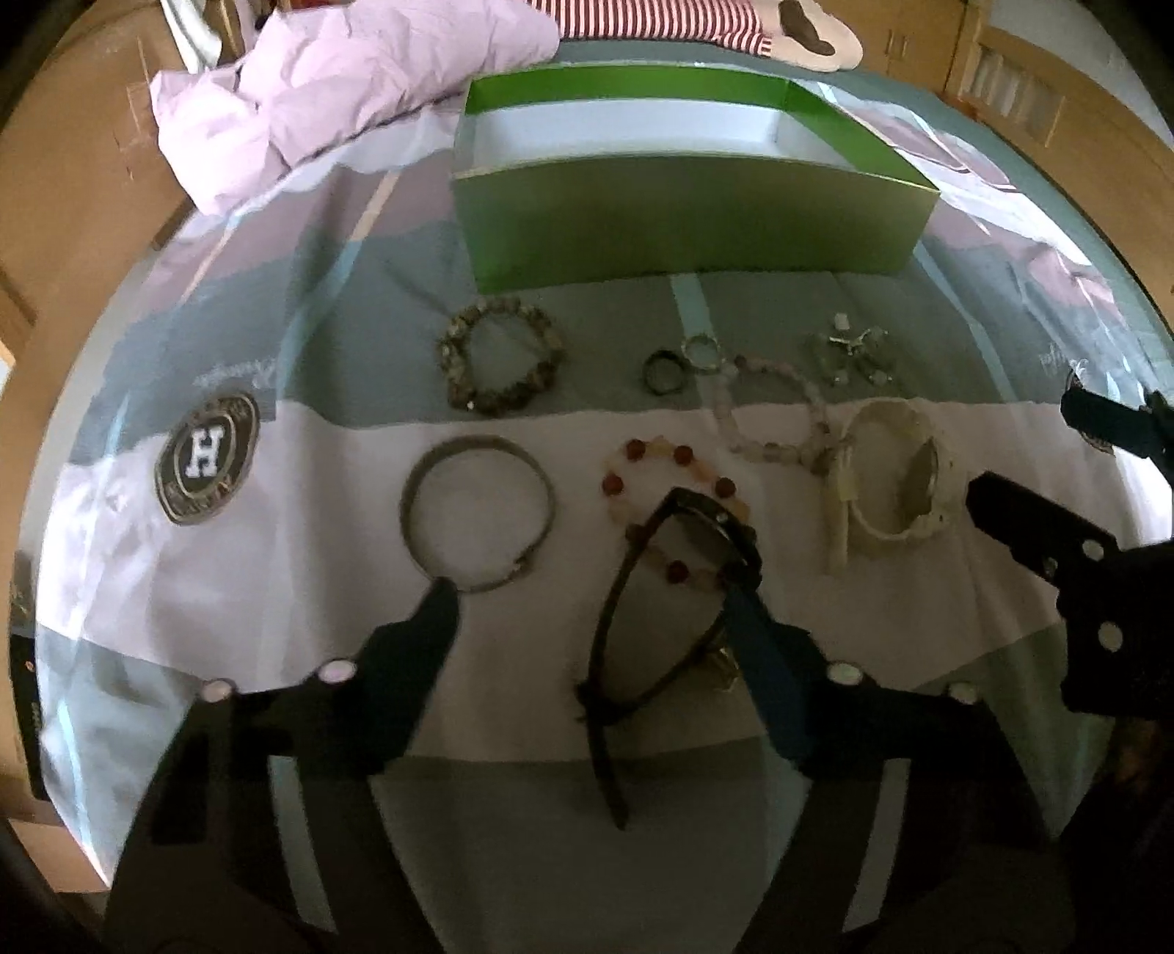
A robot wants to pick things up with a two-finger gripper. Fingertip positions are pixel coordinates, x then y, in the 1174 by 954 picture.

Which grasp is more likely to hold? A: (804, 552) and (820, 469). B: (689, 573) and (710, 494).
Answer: B

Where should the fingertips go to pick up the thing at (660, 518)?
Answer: [[683, 578], [714, 487]]

